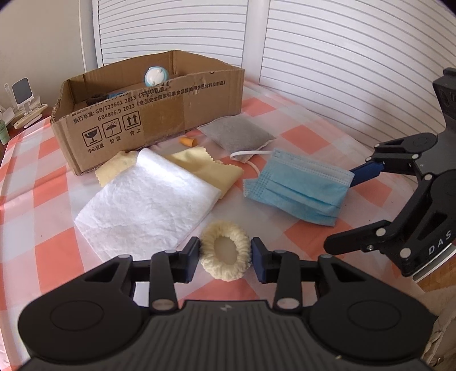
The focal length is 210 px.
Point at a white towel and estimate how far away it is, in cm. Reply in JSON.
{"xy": [148, 200], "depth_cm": 18.7}
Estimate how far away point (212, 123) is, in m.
0.273
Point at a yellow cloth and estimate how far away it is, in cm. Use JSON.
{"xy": [205, 171], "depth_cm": 21.3}
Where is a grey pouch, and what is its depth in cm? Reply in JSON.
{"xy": [236, 135], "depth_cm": 25.4}
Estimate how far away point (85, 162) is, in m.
0.205
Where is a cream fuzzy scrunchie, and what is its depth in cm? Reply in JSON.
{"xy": [226, 251], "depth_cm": 14.7}
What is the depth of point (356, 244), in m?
0.131
